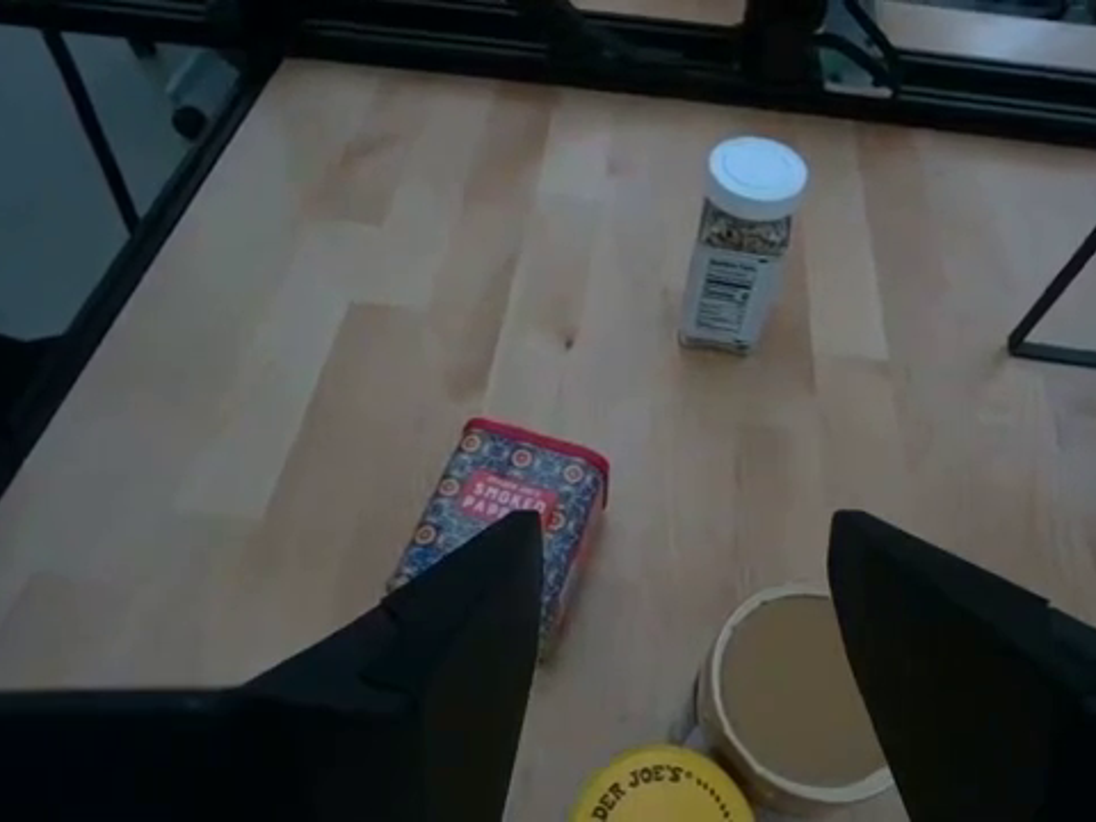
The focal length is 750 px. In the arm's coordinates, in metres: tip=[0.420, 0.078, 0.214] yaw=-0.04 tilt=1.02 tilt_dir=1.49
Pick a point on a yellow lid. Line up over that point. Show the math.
Yellow lid: at (663, 784)
Going straight down, the gripper lands at: (604, 812)
Error right in the image ≈ 0.008 m
Error up in the image ≈ -0.012 m (measured in the arm's xy plane; from this camera angle, the point appears above the landing spot)
Image right, in the arm's axes = (cos(yaw), sin(yaw)) = (cos(-0.04), sin(-0.04)) = (0.999, -0.040)
Image up, in the arm's axes = (-sin(yaw), cos(yaw)) = (0.040, 0.999)
Move = error right × image right + error up × image up = 0.008 × (0.999, -0.040) + (-0.012) × (0.040, 0.999) = (0.008, -0.012) m
Target = tip + move = (0.420, 0.078) + (0.008, -0.012) = (0.428, 0.066) m
Length of the move = √(0.008² + (-0.012)²) = 0.014 m
Already lined up (within 0.02 m)? 0.014 < 0.02, so yes
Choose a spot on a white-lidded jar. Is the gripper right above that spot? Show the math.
White-lidded jar: at (754, 167)
Going straight down, the gripper lands at: (604, 812)
Error right in the image ≈ 0.057 m
Error up in the image ≈ 0.238 m
Image right, in the arm's axes = (cos(yaw), sin(yaw)) = (cos(-0.04), sin(-0.04)) = (0.999, -0.040)
Image up, in the arm's axes = (-sin(yaw), cos(yaw)) = (0.040, 0.999)
Move = error right × image right + error up × image up = 0.057 × (0.999, -0.040) + 0.238 × (0.040, 0.999) = (0.066, 0.235) m
Target = tip + move = (0.420, 0.078) + (0.066, 0.235) = (0.486, 0.313) m
Length of the move = √(0.066² + 0.235²) = 0.244 m
Lined up (within 0.02 m)? 0.244 ≥ 0.02, so no
